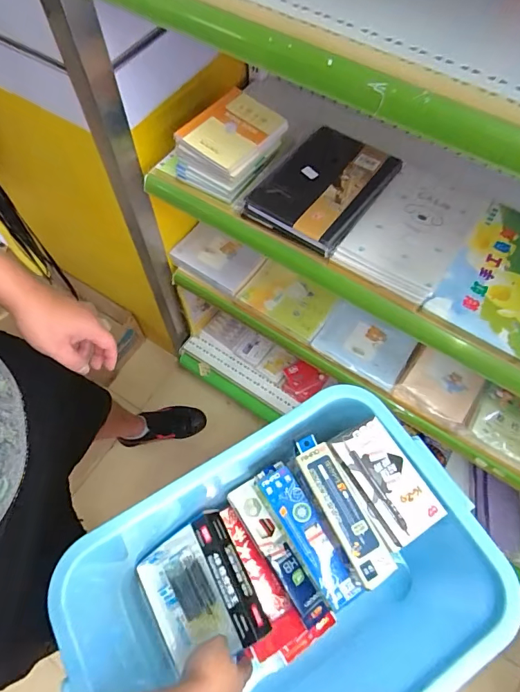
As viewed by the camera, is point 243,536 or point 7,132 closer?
point 243,536

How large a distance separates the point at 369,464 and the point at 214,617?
35.7cm

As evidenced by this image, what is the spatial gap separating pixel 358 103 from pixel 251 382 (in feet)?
2.84

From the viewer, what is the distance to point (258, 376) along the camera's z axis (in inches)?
46.23

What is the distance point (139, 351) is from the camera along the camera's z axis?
53.48 inches

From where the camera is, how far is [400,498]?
51.8cm

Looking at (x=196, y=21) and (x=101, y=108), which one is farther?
(x=101, y=108)

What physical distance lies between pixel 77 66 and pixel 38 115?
292 mm

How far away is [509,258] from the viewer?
61.1cm

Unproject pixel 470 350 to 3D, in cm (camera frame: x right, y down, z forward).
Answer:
(28.4, 0.6, 56.7)

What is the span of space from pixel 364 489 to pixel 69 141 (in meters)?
0.83

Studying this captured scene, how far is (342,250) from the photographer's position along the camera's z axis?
583 mm

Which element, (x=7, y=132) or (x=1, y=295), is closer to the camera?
(x=1, y=295)

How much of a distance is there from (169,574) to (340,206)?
62.1 cm

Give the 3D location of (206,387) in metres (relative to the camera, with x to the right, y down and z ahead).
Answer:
(-0.170, 0.131, 1.336)

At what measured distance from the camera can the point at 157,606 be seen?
0.66 meters

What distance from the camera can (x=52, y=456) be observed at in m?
0.80

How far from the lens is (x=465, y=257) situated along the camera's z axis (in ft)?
1.94

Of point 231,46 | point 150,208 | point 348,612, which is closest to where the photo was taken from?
point 231,46

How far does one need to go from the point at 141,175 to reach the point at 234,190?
182mm

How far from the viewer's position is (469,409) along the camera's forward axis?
30.49 inches

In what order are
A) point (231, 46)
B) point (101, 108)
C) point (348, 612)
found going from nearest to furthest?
1. point (231, 46)
2. point (101, 108)
3. point (348, 612)

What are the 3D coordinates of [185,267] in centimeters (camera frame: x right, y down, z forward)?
(-16.3, -17.3, 92.5)
